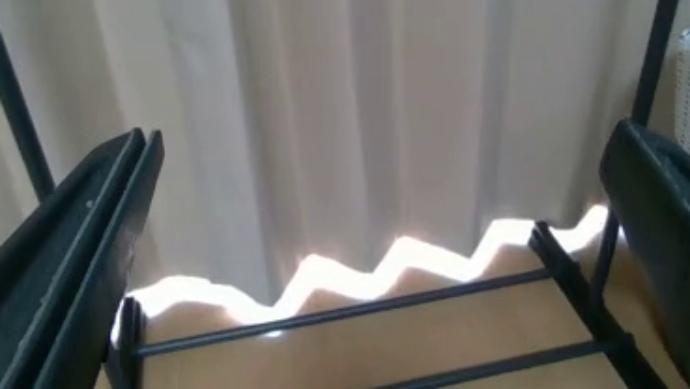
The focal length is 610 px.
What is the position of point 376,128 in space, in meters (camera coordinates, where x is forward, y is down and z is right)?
(0.946, -0.103, 0.048)

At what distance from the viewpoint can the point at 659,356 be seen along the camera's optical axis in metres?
0.94

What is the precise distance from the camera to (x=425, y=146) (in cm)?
99.8

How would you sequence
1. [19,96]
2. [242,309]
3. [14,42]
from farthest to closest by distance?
[242,309] → [14,42] → [19,96]

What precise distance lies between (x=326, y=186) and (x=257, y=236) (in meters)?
0.14

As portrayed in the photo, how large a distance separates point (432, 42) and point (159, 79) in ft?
1.30

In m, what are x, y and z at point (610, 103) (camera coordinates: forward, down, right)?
(0.993, -0.148, 0.430)

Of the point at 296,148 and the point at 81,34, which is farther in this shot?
the point at 296,148

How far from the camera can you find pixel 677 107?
83.6cm

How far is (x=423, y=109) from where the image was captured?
0.96 metres

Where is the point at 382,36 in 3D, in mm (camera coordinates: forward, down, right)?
(871, -227, 53)

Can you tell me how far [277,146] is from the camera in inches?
36.97

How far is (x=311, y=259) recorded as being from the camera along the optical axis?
1.09 m

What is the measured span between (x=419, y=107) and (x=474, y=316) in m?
0.36

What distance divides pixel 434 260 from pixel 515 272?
0.470 ft

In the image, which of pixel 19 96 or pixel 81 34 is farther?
pixel 81 34

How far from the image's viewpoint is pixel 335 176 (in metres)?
0.97

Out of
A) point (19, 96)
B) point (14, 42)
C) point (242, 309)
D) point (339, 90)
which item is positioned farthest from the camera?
point (242, 309)

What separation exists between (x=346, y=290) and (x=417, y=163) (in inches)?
10.18

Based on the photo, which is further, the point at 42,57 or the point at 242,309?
the point at 242,309

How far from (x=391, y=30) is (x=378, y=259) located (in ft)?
1.34

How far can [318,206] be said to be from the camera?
102.1cm

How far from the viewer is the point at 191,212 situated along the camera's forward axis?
1.00m
